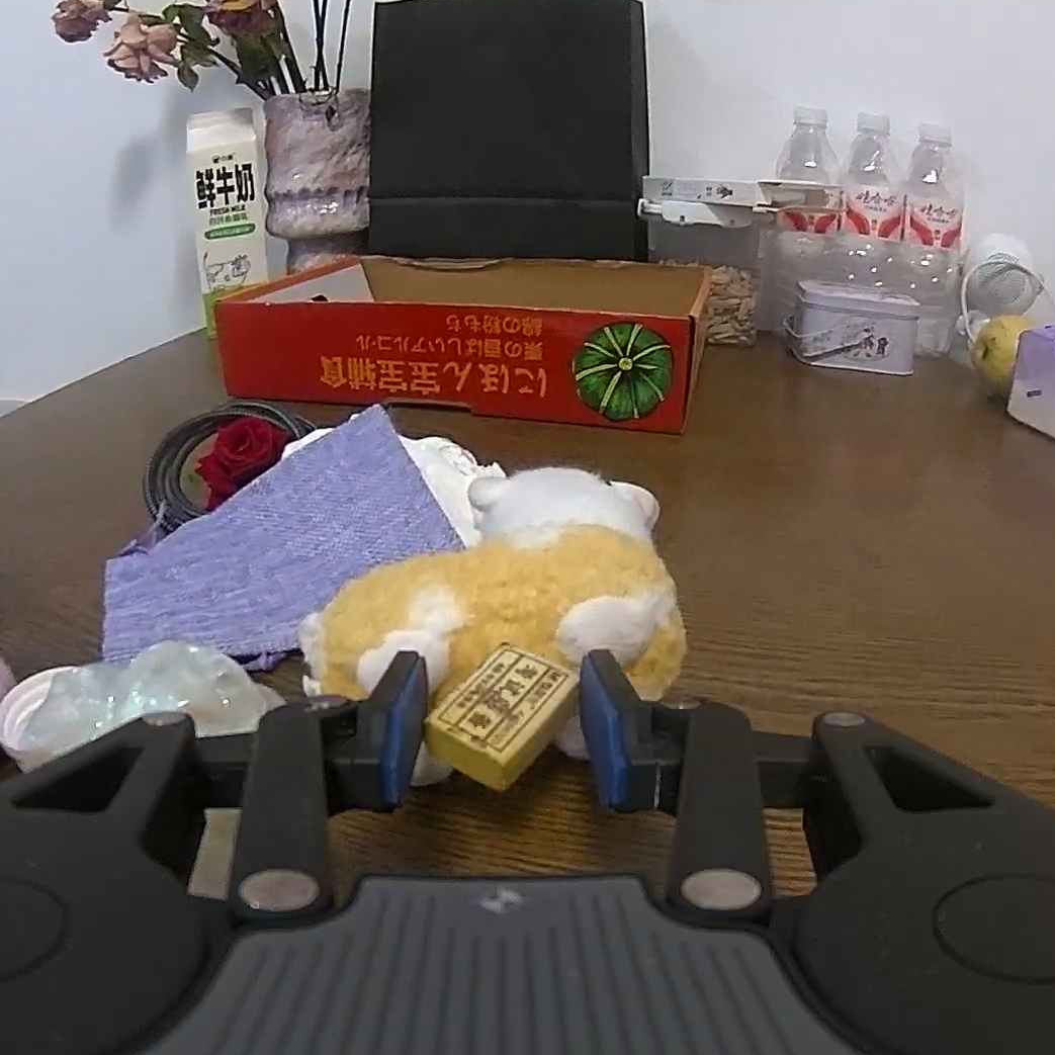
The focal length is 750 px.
<question>Would a person carrying the milk carton seen at column 224, row 148 over to the small yellow block seen at column 499, row 718 have to move it toward the right or the left side of the photo?</question>
<answer>right</answer>
<question>In the image, to move the red rose seen at column 251, row 444 to the small yellow block seen at column 499, row 718, is the direction down or up?</question>
<answer>down</answer>
<question>Moving the purple knit pouch seen at column 235, row 582 toward the small yellow block seen at column 499, row 718: is that a move to the left or to the right in this view?</question>
<answer>right</answer>
